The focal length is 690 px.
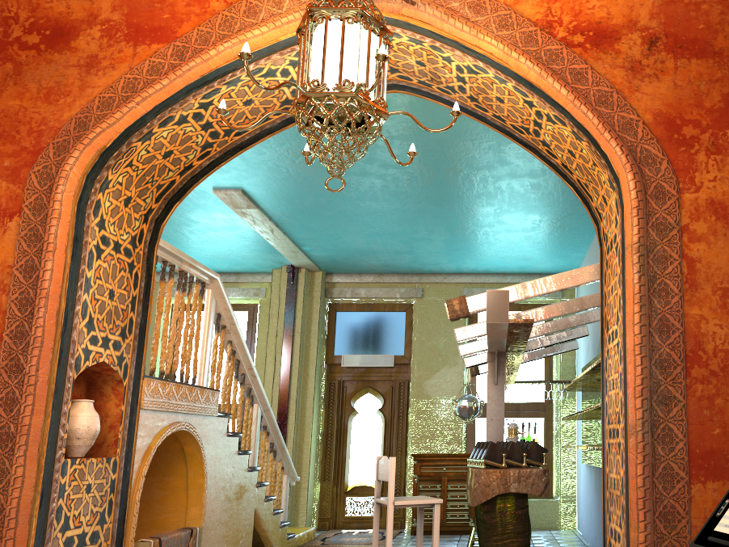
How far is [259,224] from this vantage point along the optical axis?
1000 centimetres

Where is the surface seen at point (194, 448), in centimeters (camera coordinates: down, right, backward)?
(163, -151, -679)

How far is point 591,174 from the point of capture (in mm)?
4956

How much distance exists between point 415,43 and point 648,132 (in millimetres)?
1854

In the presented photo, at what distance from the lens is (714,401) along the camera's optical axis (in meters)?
3.89

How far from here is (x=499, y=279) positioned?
1211 centimetres

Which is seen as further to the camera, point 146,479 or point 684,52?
point 146,479

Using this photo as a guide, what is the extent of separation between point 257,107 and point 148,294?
1.68 metres

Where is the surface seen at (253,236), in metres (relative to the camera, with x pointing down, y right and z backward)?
(-0.53, -1.58, -10.73)

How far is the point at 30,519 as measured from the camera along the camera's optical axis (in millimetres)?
4520

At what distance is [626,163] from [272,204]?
5744 millimetres

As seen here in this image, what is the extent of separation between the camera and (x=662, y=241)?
4177 mm

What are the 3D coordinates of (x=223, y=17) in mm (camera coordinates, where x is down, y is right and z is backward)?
(-1712, -936, -5079)

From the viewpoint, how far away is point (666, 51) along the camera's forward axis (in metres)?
4.50

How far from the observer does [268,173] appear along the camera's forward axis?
8257 millimetres

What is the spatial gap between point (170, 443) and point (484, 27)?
4606 mm

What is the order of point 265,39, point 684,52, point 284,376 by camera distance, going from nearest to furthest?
1. point 684,52
2. point 265,39
3. point 284,376

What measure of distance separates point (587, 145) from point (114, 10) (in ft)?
11.0

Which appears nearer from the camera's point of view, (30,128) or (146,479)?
(30,128)

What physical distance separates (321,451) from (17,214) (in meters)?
8.13

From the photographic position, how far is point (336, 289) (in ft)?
41.4

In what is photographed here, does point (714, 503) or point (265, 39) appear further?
point (265, 39)

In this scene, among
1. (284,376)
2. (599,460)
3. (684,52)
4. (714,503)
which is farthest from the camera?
(284,376)
